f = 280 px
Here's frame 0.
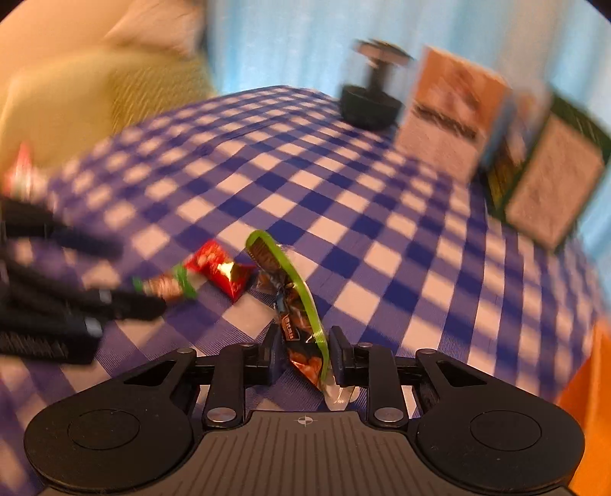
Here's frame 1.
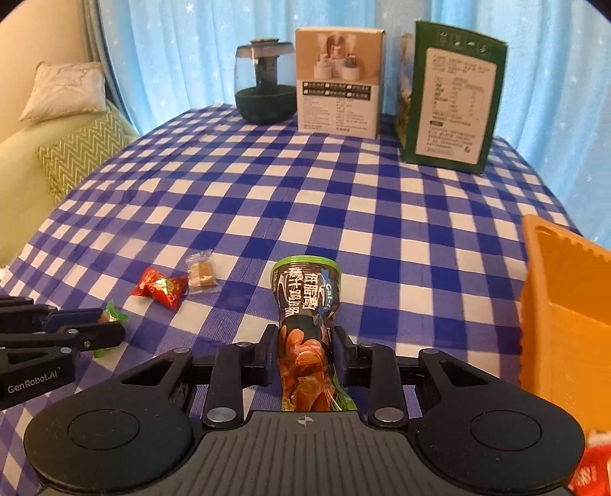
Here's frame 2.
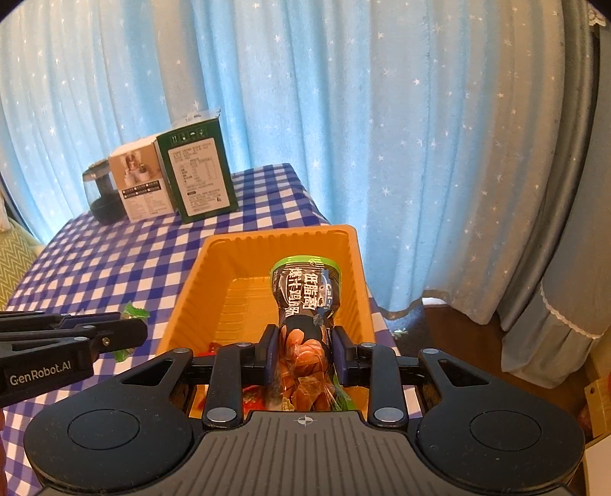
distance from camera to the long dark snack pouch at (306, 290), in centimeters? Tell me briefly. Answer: Close to 15.5 cm.
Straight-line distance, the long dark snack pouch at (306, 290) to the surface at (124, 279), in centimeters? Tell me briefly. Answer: Close to 43.9 cm.
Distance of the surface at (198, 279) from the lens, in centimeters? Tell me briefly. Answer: That's 34.1 cm.
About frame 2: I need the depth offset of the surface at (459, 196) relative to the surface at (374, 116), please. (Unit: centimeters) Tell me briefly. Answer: The surface at (459, 196) is farther by 16.8 cm.
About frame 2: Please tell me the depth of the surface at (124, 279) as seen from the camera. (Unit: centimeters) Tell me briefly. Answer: The depth is 44.7 cm.
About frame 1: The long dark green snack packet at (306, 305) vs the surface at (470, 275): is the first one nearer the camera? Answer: Yep
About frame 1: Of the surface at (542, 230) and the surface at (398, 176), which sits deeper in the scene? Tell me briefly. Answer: The surface at (398, 176).
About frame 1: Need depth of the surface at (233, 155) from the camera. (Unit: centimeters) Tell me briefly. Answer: Estimated at 38.9 cm.
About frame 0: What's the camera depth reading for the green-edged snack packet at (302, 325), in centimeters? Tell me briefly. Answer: 13.7 cm, roughly.
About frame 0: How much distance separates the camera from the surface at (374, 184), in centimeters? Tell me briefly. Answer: It's about 31.6 cm away.
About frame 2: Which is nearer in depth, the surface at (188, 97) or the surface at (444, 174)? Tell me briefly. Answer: Closer: the surface at (188, 97)
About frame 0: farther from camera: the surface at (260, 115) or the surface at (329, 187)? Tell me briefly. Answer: The surface at (260, 115) is the more distant one.
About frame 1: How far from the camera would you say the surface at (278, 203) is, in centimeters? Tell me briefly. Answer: That's 29.6 cm.
